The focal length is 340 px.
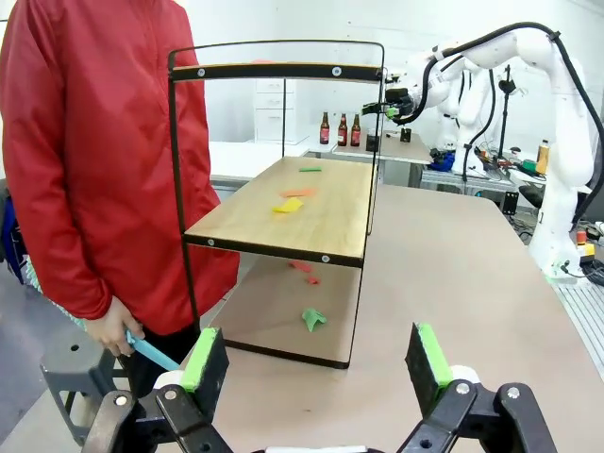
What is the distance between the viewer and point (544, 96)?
2913mm

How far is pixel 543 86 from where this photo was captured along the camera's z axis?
2.868 meters

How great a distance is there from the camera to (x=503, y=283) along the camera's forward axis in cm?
58.0

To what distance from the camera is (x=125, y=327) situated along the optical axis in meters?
0.550

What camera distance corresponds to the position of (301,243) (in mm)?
359

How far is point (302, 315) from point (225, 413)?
0.199m

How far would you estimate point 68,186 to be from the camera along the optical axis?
46.1cm

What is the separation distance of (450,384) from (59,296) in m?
0.567

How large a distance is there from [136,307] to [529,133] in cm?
397.9

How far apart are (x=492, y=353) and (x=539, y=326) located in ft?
0.433

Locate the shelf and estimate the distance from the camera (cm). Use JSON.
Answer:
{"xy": [321, 212], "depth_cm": 43.7}

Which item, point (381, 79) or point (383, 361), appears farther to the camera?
point (383, 361)

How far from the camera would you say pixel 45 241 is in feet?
1.335

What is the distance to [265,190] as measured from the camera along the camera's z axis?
1.676ft

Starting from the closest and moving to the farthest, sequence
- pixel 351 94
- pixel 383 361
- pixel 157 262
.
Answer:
pixel 383 361 → pixel 157 262 → pixel 351 94

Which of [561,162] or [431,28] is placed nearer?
[561,162]

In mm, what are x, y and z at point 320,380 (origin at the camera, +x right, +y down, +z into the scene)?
(17, 178, 386)

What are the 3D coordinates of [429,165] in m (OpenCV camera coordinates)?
(0.778, -0.424, 2.040)
